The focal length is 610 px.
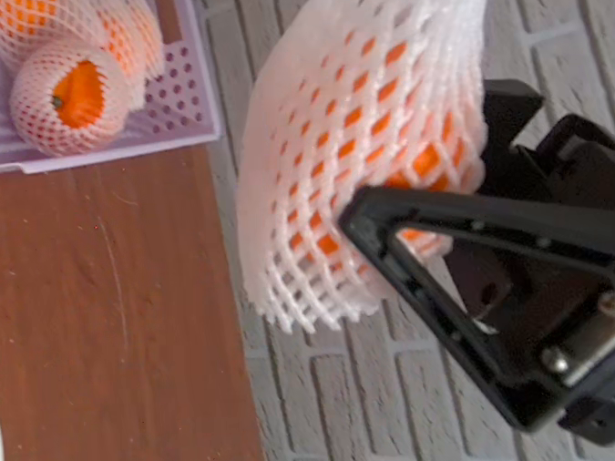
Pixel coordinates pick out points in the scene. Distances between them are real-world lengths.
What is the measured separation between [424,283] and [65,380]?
305 millimetres

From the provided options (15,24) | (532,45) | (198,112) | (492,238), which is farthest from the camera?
(532,45)

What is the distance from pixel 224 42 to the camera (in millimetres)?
786

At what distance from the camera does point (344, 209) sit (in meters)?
0.214

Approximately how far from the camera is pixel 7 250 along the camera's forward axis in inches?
15.35

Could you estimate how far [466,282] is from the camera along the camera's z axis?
0.830ft

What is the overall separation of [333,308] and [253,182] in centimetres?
4.9

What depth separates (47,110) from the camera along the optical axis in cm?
37.4

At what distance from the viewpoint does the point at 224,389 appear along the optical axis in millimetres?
675

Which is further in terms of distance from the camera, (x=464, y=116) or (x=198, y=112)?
(x=198, y=112)

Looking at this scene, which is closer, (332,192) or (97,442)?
(332,192)

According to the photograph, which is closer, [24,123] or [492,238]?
[492,238]

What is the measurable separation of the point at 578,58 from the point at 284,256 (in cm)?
55.5

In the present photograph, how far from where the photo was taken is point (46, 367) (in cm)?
41.3

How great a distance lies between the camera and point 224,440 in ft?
2.156

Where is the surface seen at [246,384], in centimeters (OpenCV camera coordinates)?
(-7.3, 15.9, 72.8)

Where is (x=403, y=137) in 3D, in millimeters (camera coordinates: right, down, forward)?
(26, -27, 210)

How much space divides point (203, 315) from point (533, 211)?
48.5 cm

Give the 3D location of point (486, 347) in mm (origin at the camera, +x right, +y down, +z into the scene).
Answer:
(49, 32, 227)

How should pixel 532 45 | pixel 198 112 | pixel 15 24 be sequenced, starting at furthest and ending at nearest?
pixel 532 45, pixel 198 112, pixel 15 24

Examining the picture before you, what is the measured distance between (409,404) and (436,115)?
59.1 cm

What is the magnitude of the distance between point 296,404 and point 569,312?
60.7 centimetres

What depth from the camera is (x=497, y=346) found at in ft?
0.754
